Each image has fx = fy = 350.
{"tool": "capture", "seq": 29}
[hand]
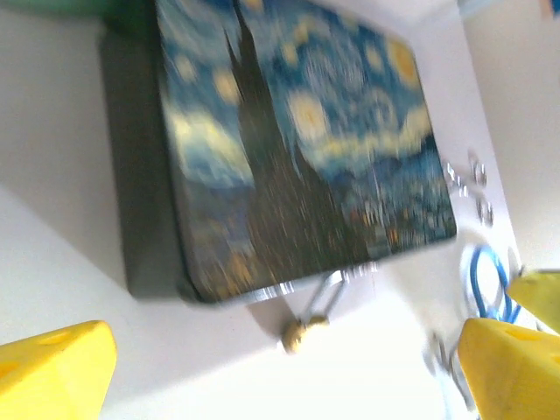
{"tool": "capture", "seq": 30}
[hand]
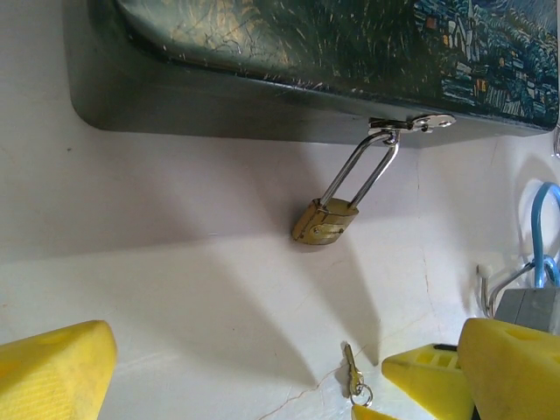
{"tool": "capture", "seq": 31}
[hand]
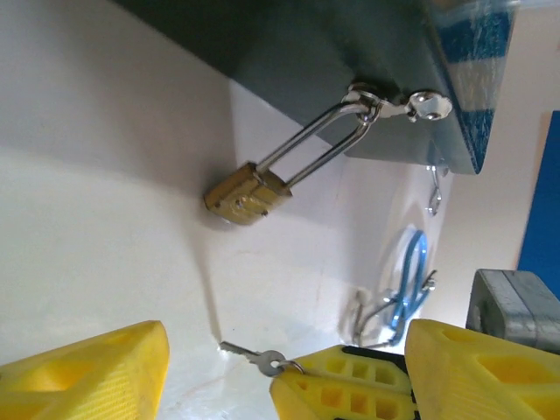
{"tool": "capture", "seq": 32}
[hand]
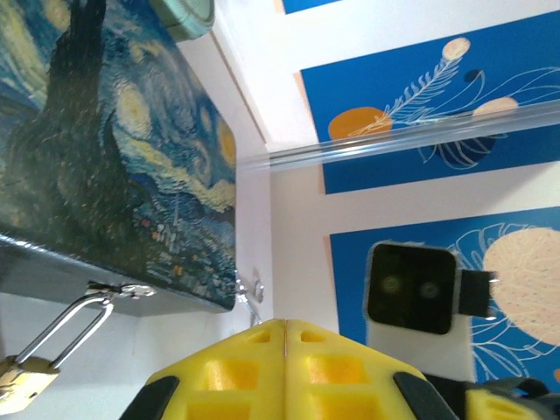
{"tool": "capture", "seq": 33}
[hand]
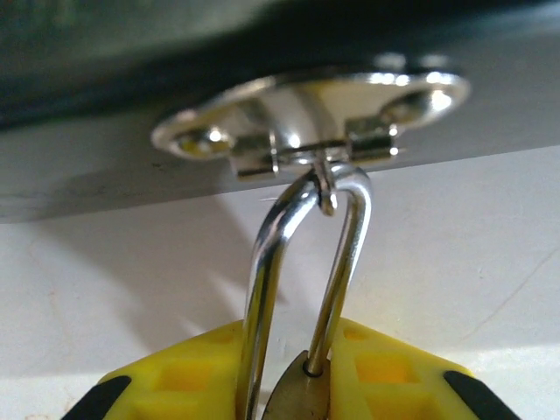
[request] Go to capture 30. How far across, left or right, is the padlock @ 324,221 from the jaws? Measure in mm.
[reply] right by 21
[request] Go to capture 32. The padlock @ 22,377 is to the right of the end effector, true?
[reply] No.
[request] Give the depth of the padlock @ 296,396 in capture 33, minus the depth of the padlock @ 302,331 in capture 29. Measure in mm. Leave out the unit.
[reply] -161
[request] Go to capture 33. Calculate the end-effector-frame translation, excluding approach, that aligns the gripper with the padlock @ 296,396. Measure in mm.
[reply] right by 2, down by 3
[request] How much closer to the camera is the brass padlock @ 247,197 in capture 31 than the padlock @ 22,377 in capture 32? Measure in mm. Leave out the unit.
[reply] 30
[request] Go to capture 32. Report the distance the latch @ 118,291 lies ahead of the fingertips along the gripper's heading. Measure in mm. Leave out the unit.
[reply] 71
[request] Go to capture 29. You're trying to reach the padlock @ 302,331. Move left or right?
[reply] right
